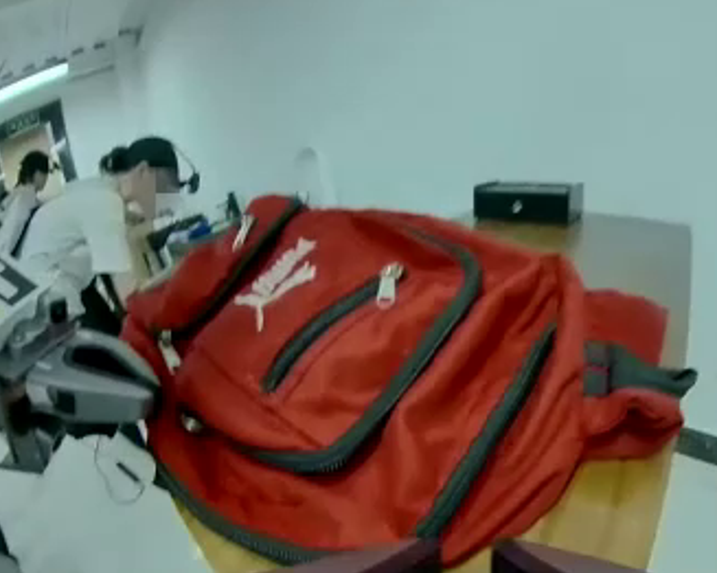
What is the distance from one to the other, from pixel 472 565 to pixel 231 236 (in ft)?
1.240

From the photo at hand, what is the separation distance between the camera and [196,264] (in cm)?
35.9

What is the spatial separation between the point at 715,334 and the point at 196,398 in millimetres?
1029

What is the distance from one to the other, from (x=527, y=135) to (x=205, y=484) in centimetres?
97.1

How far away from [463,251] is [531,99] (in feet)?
2.528

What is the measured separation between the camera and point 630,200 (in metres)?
0.643

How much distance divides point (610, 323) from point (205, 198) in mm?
3051

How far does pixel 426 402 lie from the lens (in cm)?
18.4

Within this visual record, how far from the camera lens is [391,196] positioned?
1.265 m

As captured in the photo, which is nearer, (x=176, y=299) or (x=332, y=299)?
(x=332, y=299)

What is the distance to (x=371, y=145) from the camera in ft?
4.113

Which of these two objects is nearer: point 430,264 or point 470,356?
point 470,356

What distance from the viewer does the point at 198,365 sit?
0.242 meters

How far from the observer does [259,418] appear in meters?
0.204

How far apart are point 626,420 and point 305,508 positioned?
7.41 inches

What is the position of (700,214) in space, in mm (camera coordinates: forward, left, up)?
(512, -729, 229)

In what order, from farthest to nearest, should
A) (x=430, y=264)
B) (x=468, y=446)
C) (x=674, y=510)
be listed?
(x=674, y=510), (x=430, y=264), (x=468, y=446)

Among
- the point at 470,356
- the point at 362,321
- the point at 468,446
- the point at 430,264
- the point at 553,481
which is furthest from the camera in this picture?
the point at 430,264

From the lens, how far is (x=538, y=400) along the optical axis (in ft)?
0.512

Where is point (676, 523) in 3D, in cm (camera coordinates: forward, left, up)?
(47.8, -87.2, -63.4)

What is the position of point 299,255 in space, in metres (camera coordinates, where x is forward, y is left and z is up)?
(0.284, 0.047, 0.025)

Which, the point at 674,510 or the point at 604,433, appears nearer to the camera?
the point at 604,433

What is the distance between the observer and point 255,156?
6.328ft
